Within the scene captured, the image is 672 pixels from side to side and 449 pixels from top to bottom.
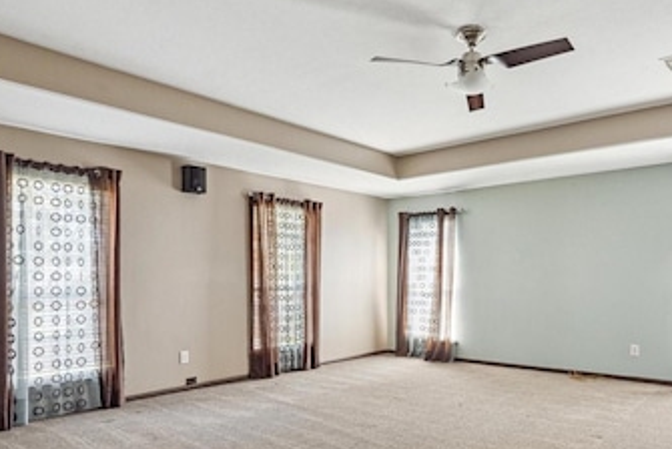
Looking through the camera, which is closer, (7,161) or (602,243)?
(7,161)

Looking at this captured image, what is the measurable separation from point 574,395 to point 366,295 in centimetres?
357

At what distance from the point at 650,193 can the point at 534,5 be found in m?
3.51

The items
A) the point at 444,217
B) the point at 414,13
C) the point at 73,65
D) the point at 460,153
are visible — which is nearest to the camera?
the point at 414,13

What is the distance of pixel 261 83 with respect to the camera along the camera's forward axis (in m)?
4.34

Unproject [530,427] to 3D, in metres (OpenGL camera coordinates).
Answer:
(1.55, -1.62, -3.87)

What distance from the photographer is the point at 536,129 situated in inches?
211

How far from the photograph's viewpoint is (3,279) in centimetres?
458

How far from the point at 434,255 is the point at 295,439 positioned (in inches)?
163

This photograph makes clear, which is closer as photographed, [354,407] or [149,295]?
[354,407]

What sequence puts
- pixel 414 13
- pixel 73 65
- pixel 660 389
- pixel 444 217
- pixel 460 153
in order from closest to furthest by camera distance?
pixel 414 13 → pixel 73 65 → pixel 660 389 → pixel 460 153 → pixel 444 217

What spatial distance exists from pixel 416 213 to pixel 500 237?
1.35 m

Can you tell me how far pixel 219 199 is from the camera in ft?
20.3

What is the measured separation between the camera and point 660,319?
522cm

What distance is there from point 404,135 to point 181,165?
7.80ft

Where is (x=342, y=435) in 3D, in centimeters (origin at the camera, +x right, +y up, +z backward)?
(6, -162, -389)

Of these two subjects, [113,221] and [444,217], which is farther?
[444,217]

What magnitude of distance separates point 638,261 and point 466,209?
7.87 feet

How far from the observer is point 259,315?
247 inches

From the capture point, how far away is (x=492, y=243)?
6845 millimetres

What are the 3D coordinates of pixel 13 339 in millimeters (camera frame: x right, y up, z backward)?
(-2599, -980, -4627)

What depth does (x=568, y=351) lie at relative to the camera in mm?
5944

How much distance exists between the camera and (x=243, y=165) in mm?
6060
